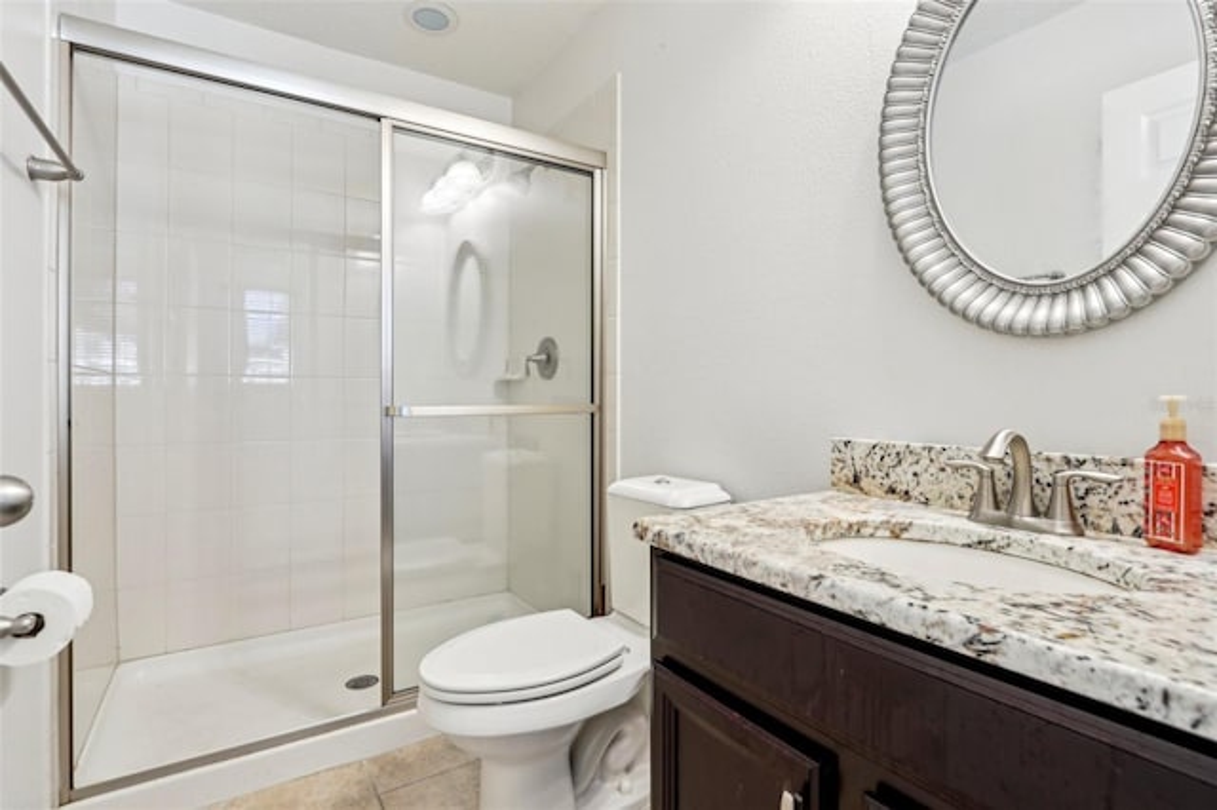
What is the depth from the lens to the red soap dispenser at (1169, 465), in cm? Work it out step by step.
Edges: (1173, 396), (1173, 552)
Real size across the view: about 19.8 cm
Size in the image = 552 - 396 = 156 px
Focal length: about 590 px
Depth = focal length * real size / size in the image = 590 * 19.8 / 156 = 74.9 cm
